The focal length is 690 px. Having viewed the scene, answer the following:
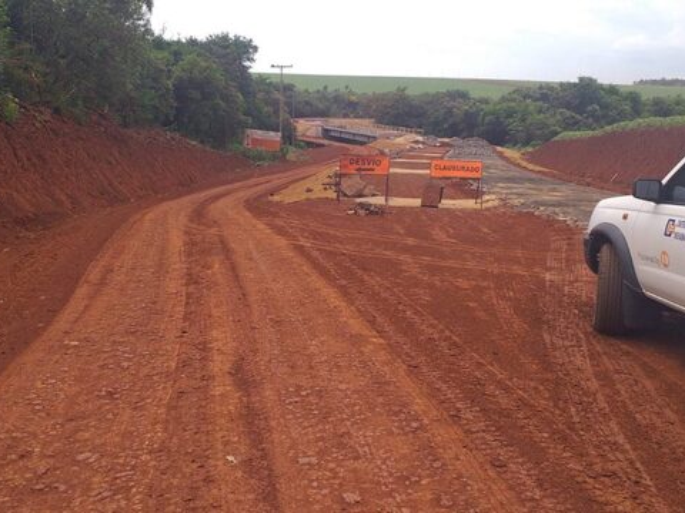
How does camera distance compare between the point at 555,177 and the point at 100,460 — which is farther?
the point at 555,177

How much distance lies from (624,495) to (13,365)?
465 cm

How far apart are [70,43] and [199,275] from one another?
19.3m

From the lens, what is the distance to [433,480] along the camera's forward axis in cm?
375

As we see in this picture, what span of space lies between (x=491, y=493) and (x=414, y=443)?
0.67 meters

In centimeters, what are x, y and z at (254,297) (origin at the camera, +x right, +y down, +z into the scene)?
(-103, 48, 805)

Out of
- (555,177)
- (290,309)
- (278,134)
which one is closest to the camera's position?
(290,309)

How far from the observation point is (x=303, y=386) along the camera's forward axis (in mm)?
5114

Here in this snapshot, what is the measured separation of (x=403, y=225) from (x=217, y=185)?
16.5m

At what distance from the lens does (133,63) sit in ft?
97.4

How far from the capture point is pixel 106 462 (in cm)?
390

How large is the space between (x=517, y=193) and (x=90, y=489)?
23.9 metres

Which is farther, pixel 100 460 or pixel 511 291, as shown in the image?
pixel 511 291

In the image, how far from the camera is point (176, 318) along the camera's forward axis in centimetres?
704

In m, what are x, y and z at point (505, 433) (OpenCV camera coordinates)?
(1.03, 1.12, 4.36)

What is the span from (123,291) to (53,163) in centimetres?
1328

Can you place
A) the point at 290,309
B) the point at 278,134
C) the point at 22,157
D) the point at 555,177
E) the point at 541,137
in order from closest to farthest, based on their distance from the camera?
1. the point at 290,309
2. the point at 22,157
3. the point at 555,177
4. the point at 278,134
5. the point at 541,137

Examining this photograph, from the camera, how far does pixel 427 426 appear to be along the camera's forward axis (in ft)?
14.6

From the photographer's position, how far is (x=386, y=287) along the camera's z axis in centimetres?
876

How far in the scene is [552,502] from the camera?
3559 millimetres

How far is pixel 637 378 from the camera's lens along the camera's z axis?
217 inches

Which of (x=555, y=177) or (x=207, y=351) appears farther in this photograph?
(x=555, y=177)

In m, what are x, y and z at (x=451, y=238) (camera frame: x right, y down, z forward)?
(2.12, -0.35, 13.50)
